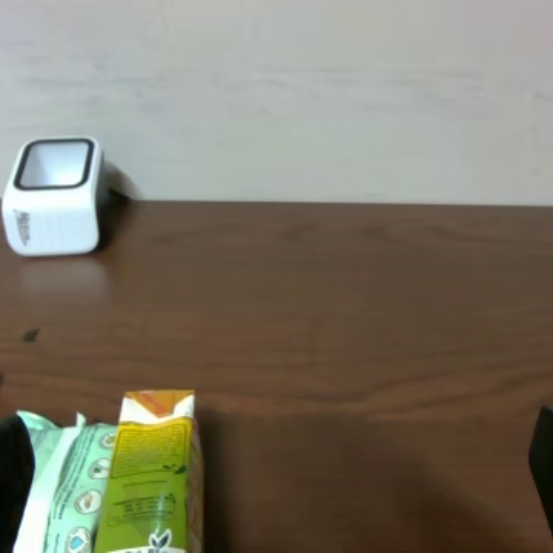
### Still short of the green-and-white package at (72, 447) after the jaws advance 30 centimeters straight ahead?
No

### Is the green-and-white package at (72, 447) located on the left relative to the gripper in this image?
Yes

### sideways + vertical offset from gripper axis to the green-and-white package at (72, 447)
Left by 10.4 centimeters, down by 11.7 centimeters

